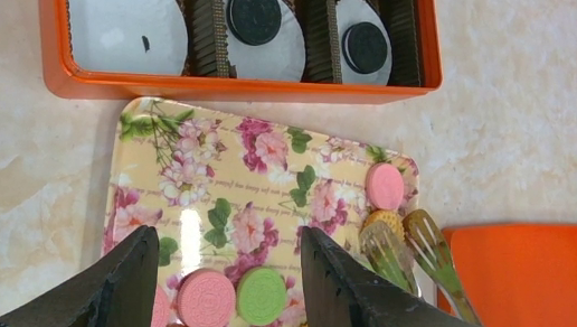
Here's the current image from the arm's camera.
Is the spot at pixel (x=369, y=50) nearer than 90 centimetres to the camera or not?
Yes.
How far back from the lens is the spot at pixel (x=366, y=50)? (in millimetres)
452 millimetres.
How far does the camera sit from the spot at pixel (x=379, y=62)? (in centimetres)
46.0 centimetres.
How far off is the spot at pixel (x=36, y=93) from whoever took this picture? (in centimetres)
29.1 centimetres.
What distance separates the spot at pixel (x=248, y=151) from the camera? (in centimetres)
38.1 centimetres.
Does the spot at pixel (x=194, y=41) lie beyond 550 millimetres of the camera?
No.
